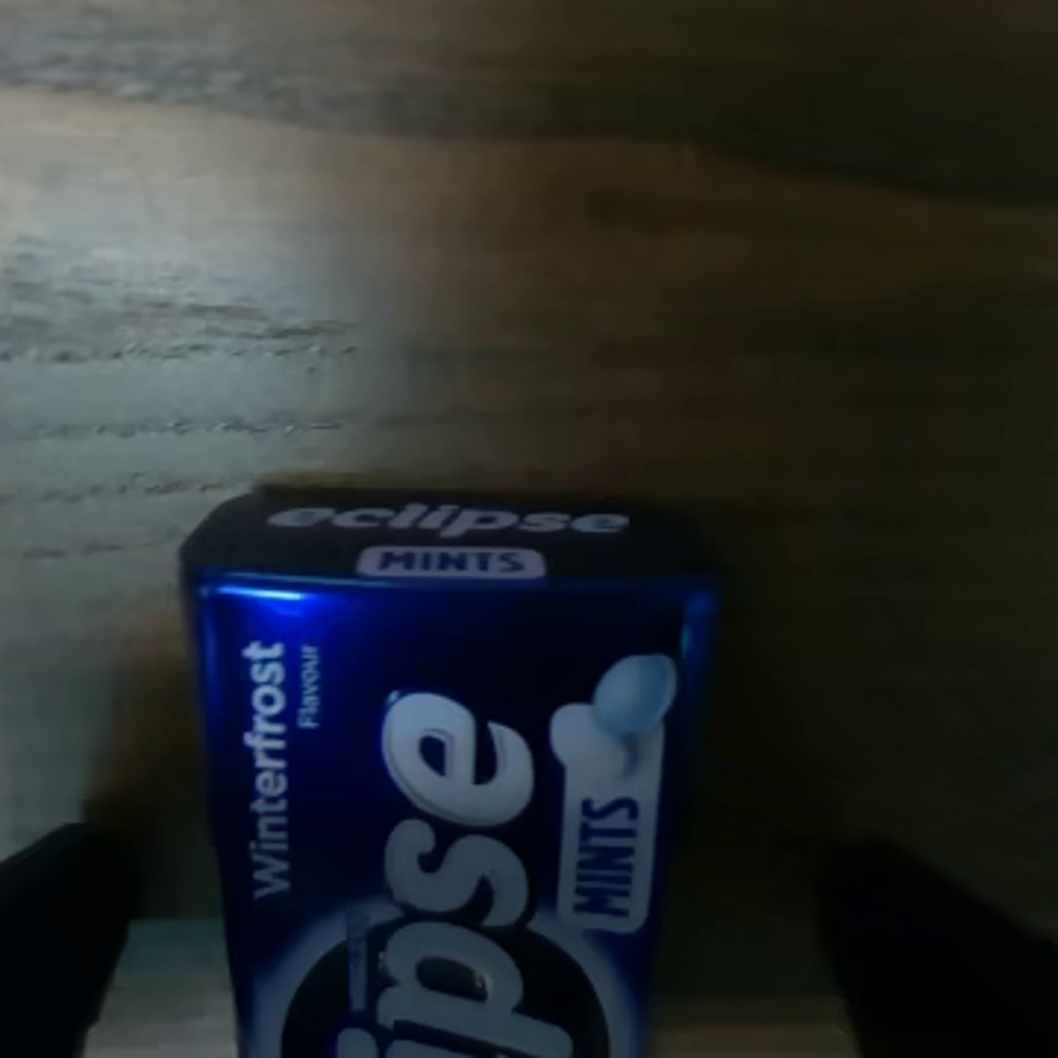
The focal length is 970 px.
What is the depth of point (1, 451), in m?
0.084
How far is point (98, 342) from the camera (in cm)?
8.2
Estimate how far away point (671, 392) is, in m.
0.086
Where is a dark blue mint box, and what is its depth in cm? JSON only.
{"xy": [451, 780], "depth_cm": 7.0}
